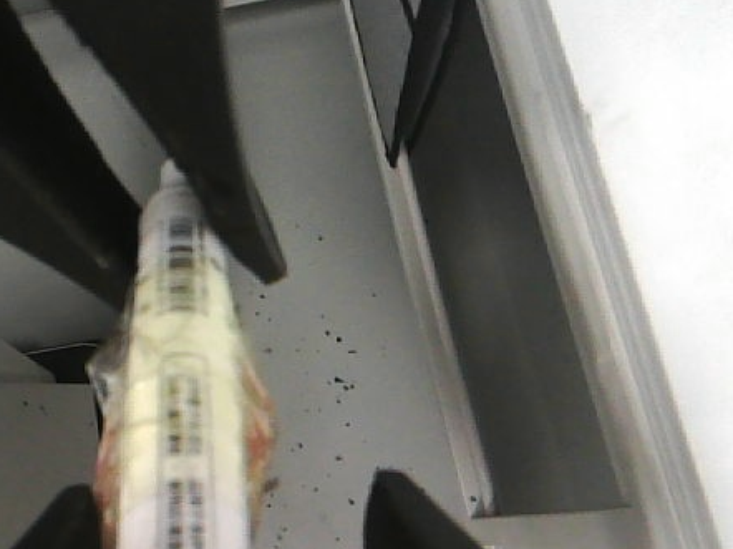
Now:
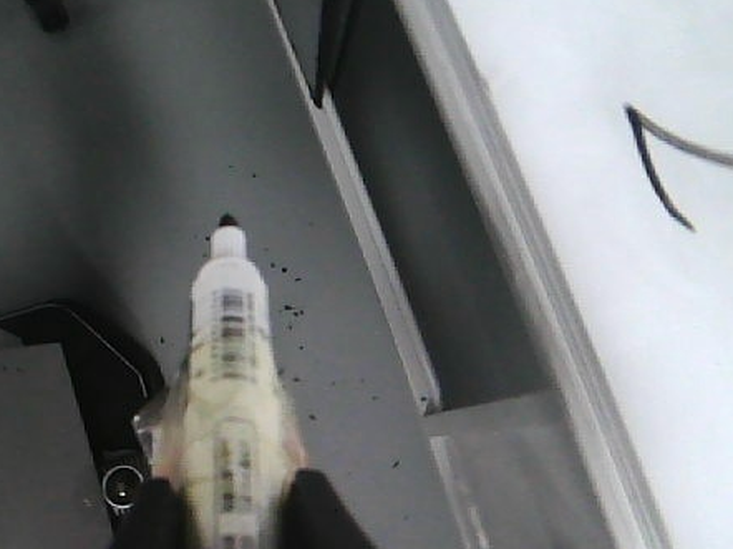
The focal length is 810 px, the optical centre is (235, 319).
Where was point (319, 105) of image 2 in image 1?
[393, 165]
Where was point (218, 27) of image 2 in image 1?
[301, 85]
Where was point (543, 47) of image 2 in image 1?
[668, 75]
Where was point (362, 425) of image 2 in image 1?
hidden
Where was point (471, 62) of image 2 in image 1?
[572, 92]
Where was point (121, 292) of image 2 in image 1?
hidden
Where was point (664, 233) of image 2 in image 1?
out of view
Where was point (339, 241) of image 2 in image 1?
[400, 317]
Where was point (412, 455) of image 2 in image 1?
out of view
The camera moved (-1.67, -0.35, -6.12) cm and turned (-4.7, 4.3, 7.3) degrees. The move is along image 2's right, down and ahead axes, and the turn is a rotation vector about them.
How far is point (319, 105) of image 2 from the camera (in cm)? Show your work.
In image 1: (393, 165)
Lens distortion: small
With the camera's turn undone = (393, 165) rotated by (4.7, -4.3, -7.3) degrees = (308, 82)
Disparity in y = 82 - 105 = -23 px
Pixels from centre = 82 - 319 = -237 px
Depth = (focal length * move down - pixels from centre * move ahead) / disparity = (810 * (-0.35) - (-237) * (-6.12)) / (-23) = (-283.5 - 1450.44) / (-23) = -1733.94 / (-23) = 75.4 cm
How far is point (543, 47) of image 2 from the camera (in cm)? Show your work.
In image 1: (668, 75)
Lens distortion: small
With the camera's turn undone = (668, 75) rotated by (4.7, -4.3, -7.3) degrees = (567, -39)
Disparity in y = -39 - 47 = -86 px
Pixels from centre = -39 - 319 = -358 px
Depth = (focal length * move down - pixels from centre * move ahead) / disparity = (810 * (-0.35) - (-358) * (-6.12)) / (-86) = (-283.5 - 2190.96) / (-86) = -2474.46 / (-86) = 28.8 cm
